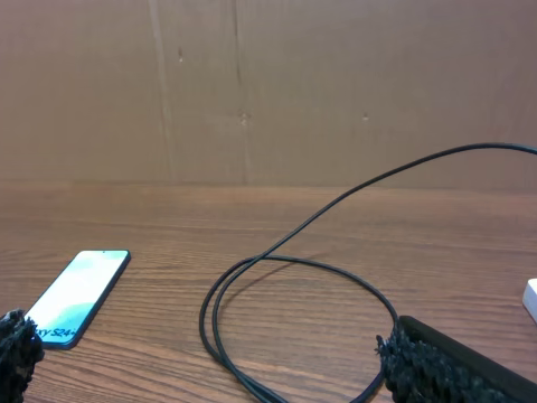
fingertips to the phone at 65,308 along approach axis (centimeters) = 22.9
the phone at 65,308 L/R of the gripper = left
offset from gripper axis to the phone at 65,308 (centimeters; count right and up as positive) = [-16.1, -19.4]
